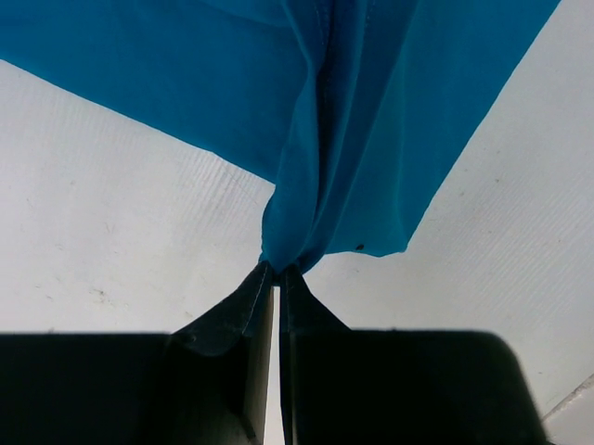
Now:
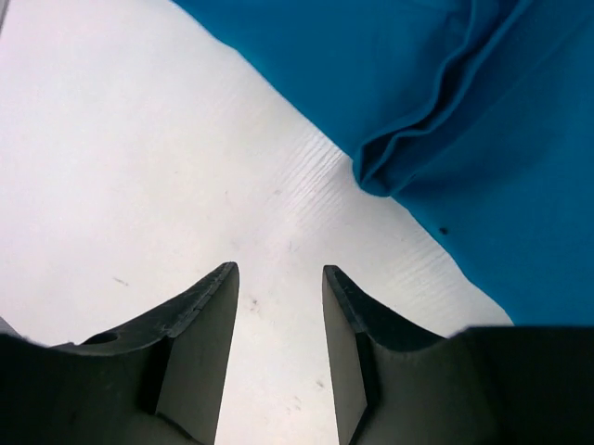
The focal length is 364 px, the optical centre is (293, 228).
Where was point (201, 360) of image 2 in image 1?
on the gripper
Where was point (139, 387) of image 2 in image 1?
on the gripper
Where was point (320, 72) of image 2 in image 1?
[53, 66]
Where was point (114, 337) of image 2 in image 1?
on the gripper
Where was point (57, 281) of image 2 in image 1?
out of view
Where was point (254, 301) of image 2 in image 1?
[102, 294]
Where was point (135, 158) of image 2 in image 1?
out of view
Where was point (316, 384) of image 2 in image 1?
hidden
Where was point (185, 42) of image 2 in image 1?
out of view
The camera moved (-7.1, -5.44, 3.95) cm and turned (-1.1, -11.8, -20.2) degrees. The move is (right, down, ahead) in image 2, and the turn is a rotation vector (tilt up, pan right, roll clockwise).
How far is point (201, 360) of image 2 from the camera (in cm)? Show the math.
Match in image 1: it moves with the camera, so can't triangulate
Depth ~ 9.5 cm
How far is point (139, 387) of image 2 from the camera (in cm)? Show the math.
Match in image 1: it moves with the camera, so can't triangulate
Depth ~ 5.6 cm
